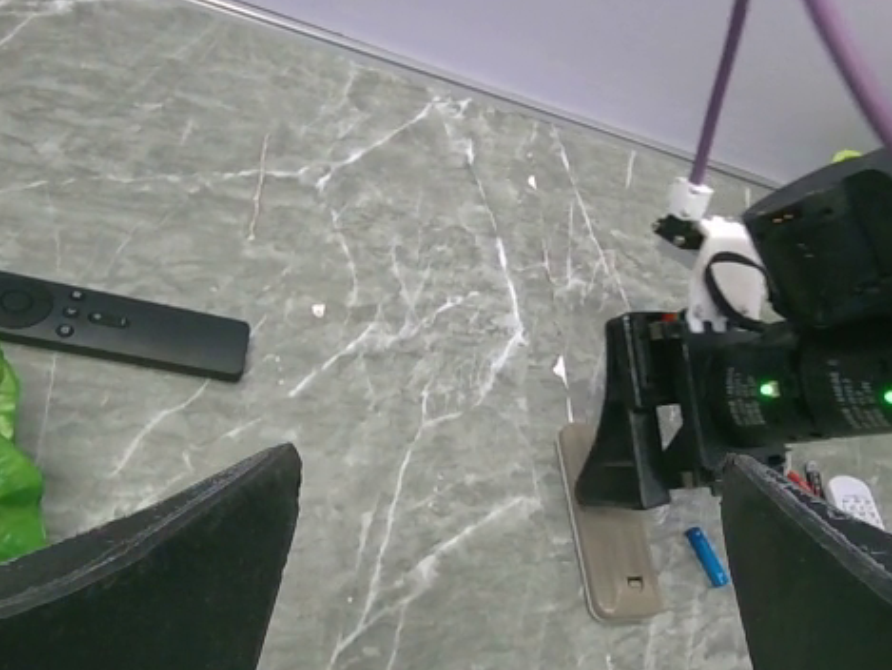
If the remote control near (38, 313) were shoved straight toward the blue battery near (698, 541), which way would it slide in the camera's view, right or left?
right
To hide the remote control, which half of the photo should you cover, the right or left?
left
